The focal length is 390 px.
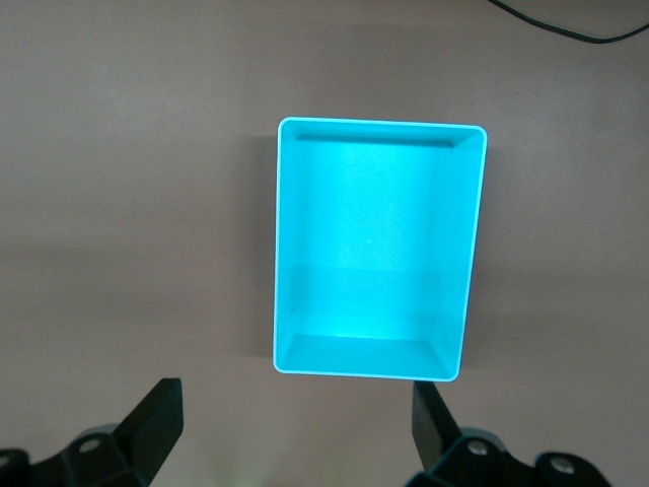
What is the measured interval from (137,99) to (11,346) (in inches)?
16.98

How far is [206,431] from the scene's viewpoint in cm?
62.0

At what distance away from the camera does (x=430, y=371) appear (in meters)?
0.506

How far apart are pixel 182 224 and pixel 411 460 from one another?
50.5 centimetres

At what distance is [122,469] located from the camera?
0.312ft

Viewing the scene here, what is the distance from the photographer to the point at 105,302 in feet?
1.934

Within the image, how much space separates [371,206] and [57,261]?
18.63 inches

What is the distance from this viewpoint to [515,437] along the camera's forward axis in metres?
0.606

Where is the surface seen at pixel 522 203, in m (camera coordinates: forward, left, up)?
(0.547, -0.274, 0.058)

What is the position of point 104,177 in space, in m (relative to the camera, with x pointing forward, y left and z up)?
(0.558, 0.318, 0.097)

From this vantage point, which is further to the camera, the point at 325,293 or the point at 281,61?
the point at 325,293

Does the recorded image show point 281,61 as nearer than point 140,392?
Yes

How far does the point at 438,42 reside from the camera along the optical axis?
51.5 cm

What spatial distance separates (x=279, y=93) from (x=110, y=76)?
0.771ft

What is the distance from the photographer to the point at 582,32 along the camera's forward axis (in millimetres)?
508

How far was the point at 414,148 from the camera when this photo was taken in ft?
1.772

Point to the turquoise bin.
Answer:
(381, 124)
